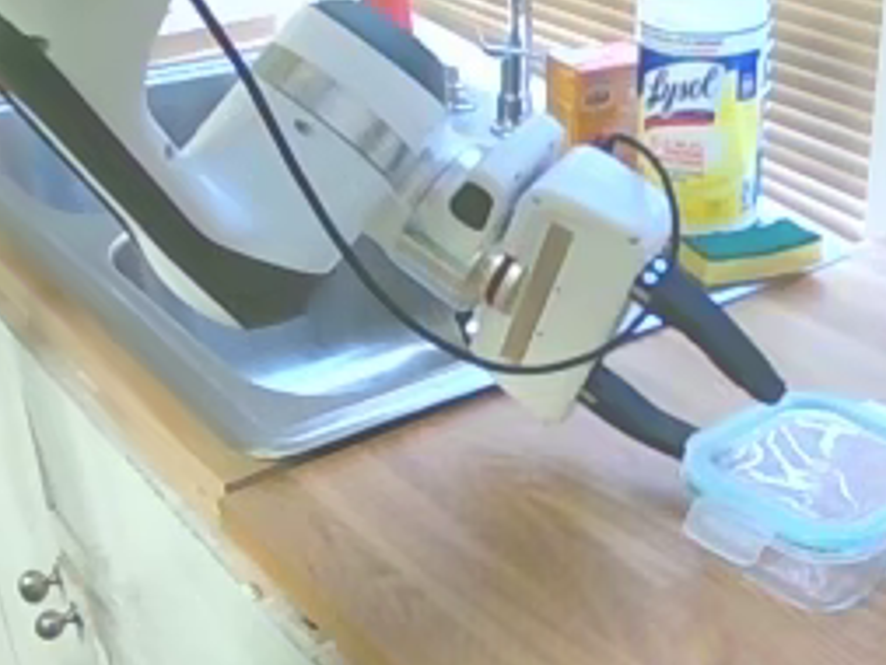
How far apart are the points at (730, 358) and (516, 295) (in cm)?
13.7
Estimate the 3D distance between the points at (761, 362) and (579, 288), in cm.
10.8
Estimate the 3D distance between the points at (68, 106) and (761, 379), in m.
0.37
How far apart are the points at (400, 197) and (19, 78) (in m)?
0.25
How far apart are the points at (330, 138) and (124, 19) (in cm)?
14.8
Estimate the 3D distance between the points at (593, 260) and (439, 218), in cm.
9.1
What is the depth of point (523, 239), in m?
0.76
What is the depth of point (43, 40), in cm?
53.6
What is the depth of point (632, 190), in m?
0.73
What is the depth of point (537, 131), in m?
0.75
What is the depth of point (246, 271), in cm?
68.0
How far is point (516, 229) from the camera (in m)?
0.75
